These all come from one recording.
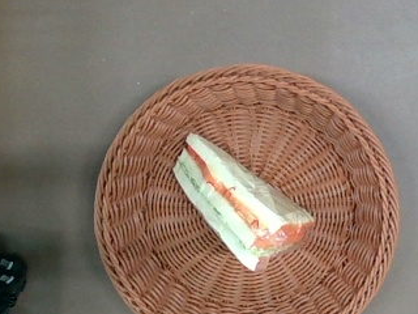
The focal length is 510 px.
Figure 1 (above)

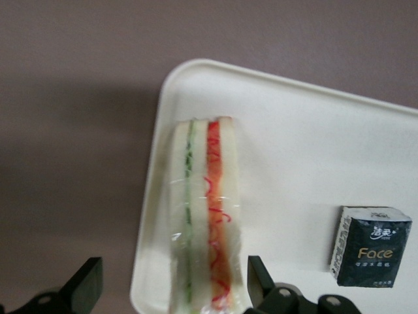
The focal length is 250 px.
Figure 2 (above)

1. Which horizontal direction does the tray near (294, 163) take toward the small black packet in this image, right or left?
right
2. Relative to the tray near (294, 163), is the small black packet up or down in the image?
down
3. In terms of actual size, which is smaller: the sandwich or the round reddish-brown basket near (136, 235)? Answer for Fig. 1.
sandwich
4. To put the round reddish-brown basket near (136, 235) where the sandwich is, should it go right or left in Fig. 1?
right
